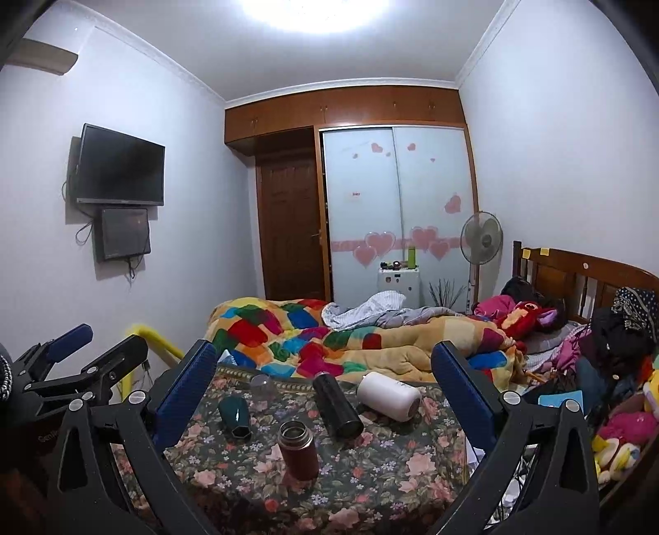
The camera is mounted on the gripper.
(1) Could you estimate how far the white cup at (389, 396) is from the camera?
Solution: 0.475 metres
(2) If you measured straight from the spot at pixel (424, 459) to the teal cup at (236, 417) with a ruler, what would you get?
Solution: 0.394 metres
(3) I'm wondering how far the floral cloth at (371, 473) is from the white cup at (389, 396).
Solution: 0.174 metres
(4) Would the dark red steel cup at (300, 451) be farther from the viewpoint than the black flask at (338, 405)? True or false?
Solution: false
(5) The floral cloth at (371, 473) — depth?
Solution: 0.346 metres
(6) How much further from the lens than the spot at pixel (367, 402) is the spot at pixel (295, 247)?
Solution: 2.586 metres
